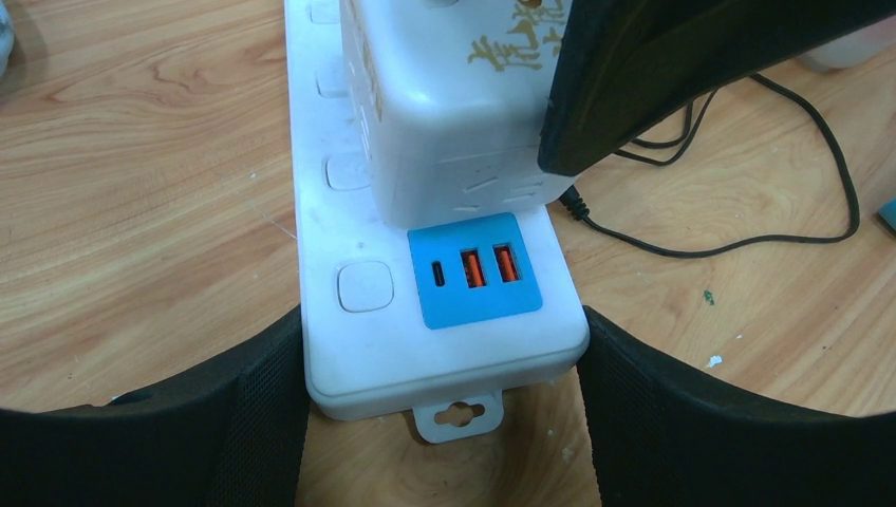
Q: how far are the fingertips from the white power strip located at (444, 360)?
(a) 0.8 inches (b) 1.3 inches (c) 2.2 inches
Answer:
(b) 1.3 inches
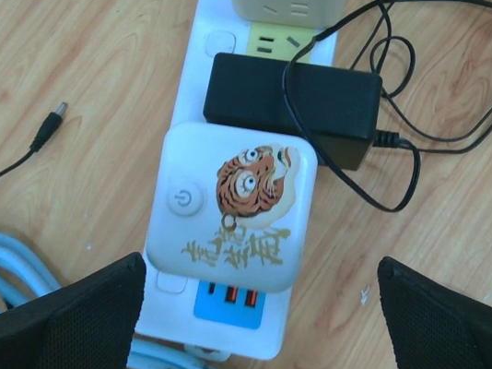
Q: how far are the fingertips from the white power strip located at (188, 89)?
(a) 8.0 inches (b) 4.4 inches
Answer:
(b) 4.4 inches
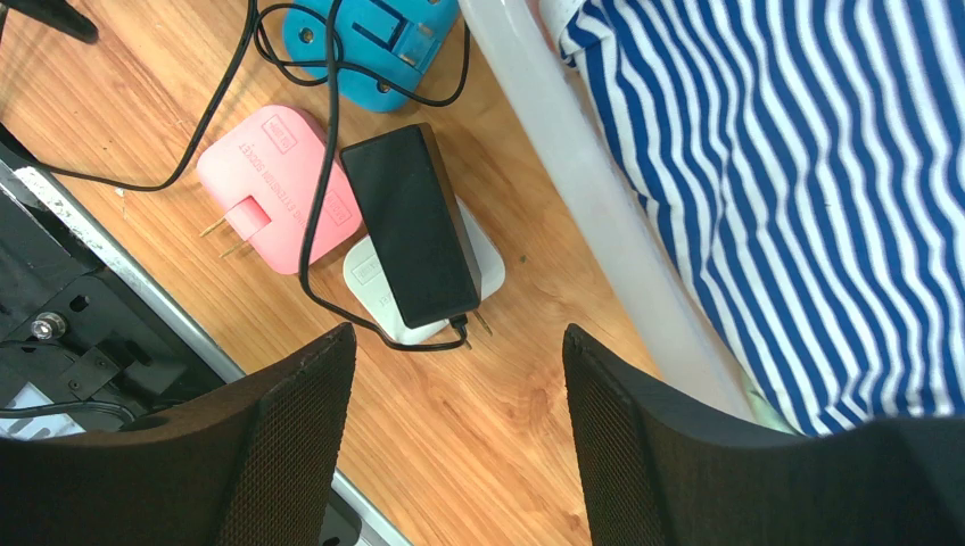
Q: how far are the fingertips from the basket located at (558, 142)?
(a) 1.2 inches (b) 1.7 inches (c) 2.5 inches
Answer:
(c) 2.5 inches
